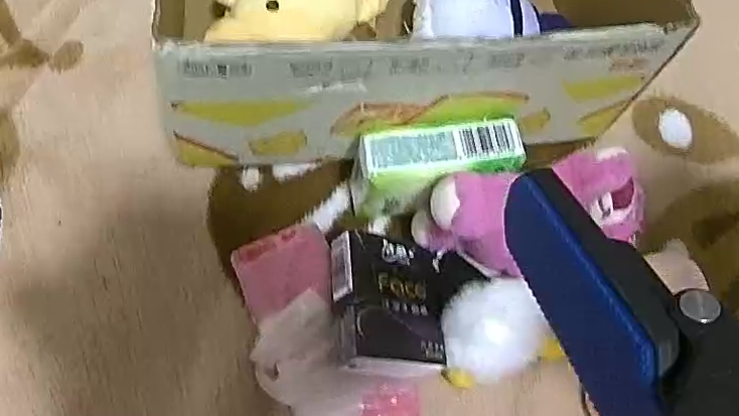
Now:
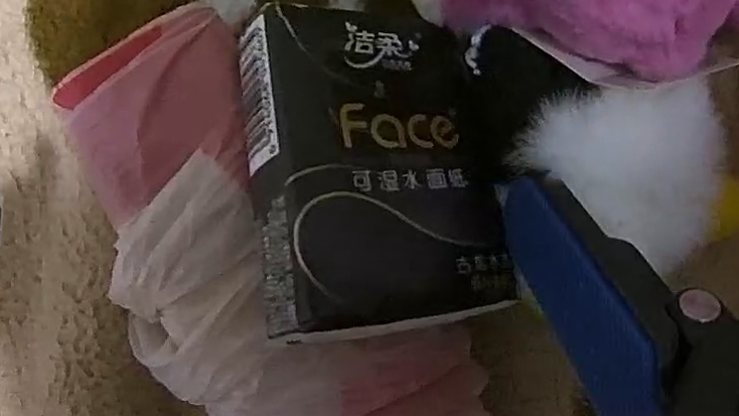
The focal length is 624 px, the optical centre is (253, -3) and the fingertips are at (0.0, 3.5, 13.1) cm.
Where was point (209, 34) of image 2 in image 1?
[317, 238]
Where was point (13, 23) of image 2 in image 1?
[196, 211]
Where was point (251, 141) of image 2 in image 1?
[335, 285]
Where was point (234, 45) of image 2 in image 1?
[327, 243]
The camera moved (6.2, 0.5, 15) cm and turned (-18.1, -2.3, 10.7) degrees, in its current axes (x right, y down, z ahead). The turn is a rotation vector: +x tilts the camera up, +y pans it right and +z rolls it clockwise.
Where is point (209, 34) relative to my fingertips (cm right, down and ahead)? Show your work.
Same point in image 1: (317, 238)
Lens distortion: too large to triangulate
Estimated depth: about 13.6 cm
Right of the camera = (x - centre x) * depth / focal length = (209 - 253) * 13.6 / 624 = -1.0 cm
Down from the camera = (y - centre y) * depth / focal length = (34 - (-3)) * 13.6 / 624 = 0.8 cm
From the fingertips = (right, down, depth) - fingertips = (-1.0, 0.8, 13.6) - (0.0, 3.5, 13.1) = (-1.0, -2.7, 0.5) cm
Is that point where the fingertips would close? no
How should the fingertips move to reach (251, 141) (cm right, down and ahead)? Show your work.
Same point in image 1: (335, 285)
Lens distortion: too large to triangulate
Estimated depth: about 11.9 cm
Right of the camera = (x - centre x) * depth / focal length = (251 - 253) * 11.9 / 624 = 0.0 cm
Down from the camera = (y - centre y) * depth / focal length = (141 - (-3)) * 11.9 / 624 = 2.7 cm
From the fingertips = (right, down, depth) - fingertips = (0.0, 2.7, 11.9) - (0.0, 3.5, 13.1) = (0.0, -0.8, -1.2) cm
Is that point where the fingertips would close? yes
